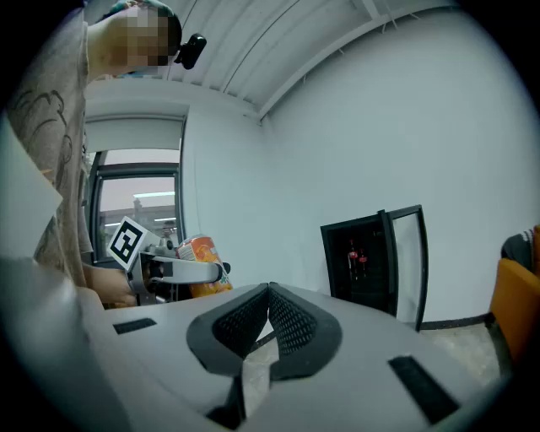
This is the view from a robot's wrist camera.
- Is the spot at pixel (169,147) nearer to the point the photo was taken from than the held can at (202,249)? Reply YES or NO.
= NO
